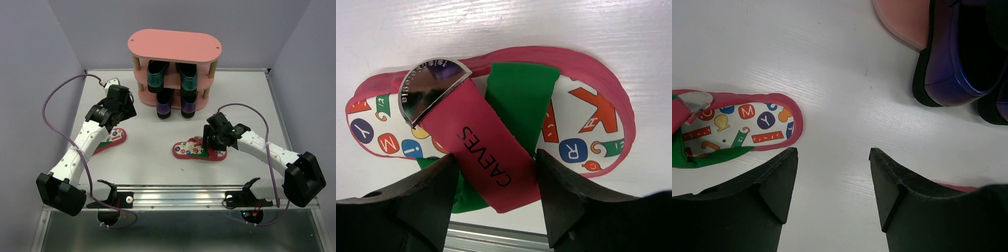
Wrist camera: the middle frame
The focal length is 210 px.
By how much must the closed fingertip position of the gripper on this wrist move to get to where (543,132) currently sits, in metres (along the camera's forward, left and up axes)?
(0.007, -0.034, 0.015)

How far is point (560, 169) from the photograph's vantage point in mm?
100

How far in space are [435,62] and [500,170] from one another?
8.0cm

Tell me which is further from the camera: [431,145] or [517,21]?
[431,145]

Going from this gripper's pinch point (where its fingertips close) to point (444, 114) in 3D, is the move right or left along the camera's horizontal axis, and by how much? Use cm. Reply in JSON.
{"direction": "left", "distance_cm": 3.0}

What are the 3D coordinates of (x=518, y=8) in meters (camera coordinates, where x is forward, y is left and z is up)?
(0.155, -0.010, 0.090)

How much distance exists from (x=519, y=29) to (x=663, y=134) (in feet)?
0.48

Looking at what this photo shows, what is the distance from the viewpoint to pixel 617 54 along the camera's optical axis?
15.4cm

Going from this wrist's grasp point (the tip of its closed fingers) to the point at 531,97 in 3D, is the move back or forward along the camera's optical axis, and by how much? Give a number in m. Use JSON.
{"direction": "back", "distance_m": 0.020}

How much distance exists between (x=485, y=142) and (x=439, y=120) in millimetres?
30

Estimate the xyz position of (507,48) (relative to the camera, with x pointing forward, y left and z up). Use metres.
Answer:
(0.169, -0.002, 0.065)

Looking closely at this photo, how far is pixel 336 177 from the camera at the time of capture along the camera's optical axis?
0.30 metres

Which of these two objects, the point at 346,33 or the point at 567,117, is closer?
the point at 567,117

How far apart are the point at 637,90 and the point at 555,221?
0.13m

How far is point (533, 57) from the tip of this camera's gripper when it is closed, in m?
0.08

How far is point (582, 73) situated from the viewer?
0.14 meters

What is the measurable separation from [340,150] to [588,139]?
1.010 feet

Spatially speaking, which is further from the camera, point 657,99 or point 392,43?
point 392,43

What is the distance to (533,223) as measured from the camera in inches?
10.04

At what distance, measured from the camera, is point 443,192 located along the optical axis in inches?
4.16

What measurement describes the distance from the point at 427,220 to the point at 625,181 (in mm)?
190

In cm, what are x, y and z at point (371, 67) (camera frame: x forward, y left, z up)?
(20.6, 13.4, 6.0)

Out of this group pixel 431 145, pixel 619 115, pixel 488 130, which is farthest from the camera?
pixel 431 145

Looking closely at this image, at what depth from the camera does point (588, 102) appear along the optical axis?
0.14 metres

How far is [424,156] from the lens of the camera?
0.630 ft

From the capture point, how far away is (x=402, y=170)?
0.866ft

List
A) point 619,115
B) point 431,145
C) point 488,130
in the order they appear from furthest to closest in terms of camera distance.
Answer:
1. point 431,145
2. point 619,115
3. point 488,130
